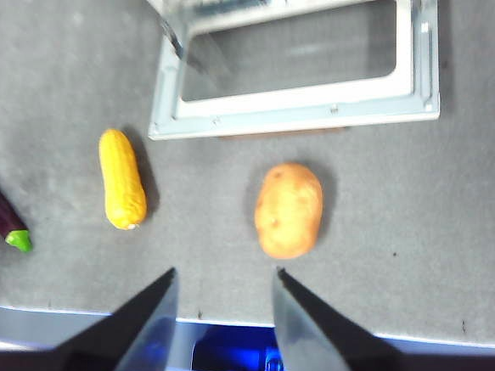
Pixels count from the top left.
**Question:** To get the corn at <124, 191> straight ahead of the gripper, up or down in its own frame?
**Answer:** down

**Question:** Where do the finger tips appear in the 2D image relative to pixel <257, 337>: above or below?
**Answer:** above

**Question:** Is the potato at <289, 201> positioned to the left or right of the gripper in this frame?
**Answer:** right

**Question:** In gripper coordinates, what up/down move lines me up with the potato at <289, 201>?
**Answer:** down: 2.0 in

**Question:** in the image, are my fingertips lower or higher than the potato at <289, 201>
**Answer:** lower

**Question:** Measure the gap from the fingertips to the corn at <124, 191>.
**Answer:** 13.0 in

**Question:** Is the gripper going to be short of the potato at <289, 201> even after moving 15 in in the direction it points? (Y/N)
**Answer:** N

